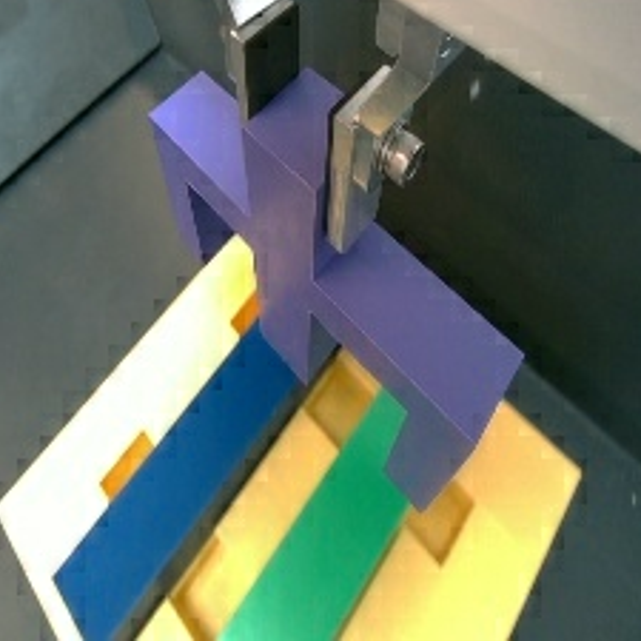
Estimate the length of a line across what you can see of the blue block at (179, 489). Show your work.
Real size ≈ 3.8 cm
Edges: (147, 463), (209, 512)
Apparent size = √((209 - 147)² + (512 - 463)²) = 79 px
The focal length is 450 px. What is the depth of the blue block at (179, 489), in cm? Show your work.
Distance from the camera = focal length · real size / apparent size = 450 · 3.8 / 79 = 21.6 cm
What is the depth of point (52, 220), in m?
0.40
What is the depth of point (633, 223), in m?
0.22
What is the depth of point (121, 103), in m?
0.45
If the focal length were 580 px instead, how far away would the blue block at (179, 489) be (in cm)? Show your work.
Distance from the camera = focal length · real size / apparent size = 580 · 3.8 / 79 = 27.9 cm
